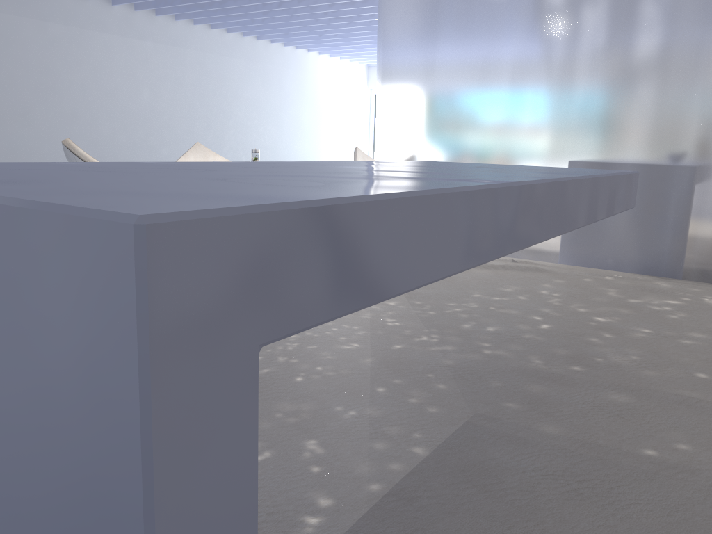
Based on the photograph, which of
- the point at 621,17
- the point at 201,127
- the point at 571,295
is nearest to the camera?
the point at 571,295

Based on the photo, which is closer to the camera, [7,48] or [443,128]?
[443,128]

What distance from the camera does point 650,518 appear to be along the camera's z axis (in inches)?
25.3

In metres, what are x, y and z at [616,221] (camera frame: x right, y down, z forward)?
(0.91, -0.16, 2.16)

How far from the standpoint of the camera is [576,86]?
2156 mm

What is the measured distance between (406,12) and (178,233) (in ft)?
8.04

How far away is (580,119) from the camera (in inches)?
85.4

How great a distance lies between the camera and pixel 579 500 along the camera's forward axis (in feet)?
2.21

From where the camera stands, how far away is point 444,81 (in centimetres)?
243

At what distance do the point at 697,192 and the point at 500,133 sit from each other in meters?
0.70

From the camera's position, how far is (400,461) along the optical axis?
749 millimetres

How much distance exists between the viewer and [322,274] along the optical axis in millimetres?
314

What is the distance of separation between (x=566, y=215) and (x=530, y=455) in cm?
30

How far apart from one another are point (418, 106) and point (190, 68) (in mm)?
7641

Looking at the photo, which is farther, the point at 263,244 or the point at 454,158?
the point at 454,158

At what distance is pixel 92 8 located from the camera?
7815 millimetres

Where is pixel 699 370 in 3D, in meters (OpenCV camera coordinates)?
(0.62, 0.19, 1.11)

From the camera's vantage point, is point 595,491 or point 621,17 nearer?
point 595,491

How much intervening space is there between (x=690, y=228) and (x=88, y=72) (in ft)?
25.4

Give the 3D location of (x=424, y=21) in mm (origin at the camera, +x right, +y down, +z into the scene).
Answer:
(270, -965, 2428)

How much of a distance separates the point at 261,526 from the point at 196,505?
0.39 metres

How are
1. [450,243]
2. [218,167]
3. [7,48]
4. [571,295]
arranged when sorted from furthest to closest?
[7,48] → [571,295] → [218,167] → [450,243]

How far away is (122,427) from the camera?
238mm
